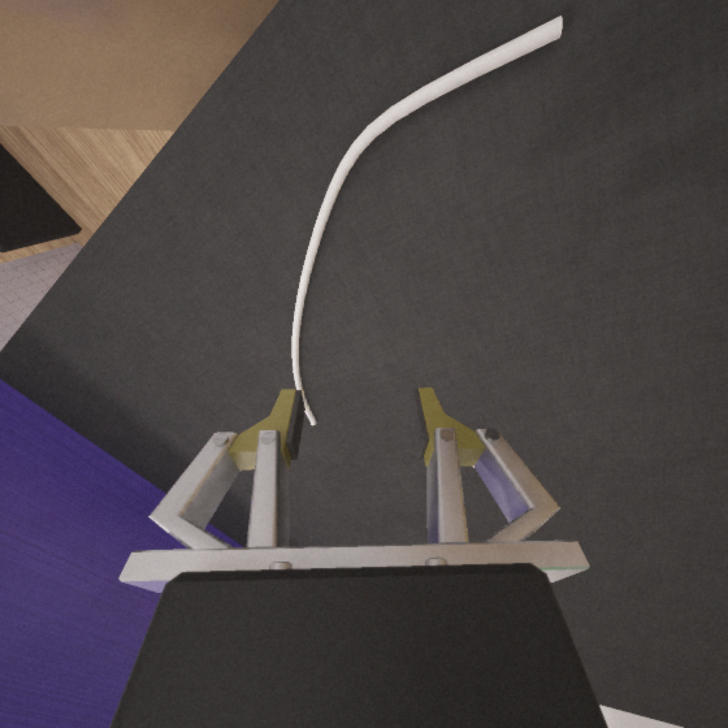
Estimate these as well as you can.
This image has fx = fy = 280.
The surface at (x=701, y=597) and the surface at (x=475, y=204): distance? about 20.0 inches
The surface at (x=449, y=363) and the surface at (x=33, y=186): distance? about 72.5 inches
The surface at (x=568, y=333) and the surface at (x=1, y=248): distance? about 68.9 inches
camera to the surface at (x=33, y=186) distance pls about 44.9 inches
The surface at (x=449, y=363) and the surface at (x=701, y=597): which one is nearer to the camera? the surface at (x=449, y=363)
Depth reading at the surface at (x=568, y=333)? about 6.9 inches
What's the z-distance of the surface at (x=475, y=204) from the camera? about 5.8 inches
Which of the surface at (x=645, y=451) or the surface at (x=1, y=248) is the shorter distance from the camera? the surface at (x=645, y=451)
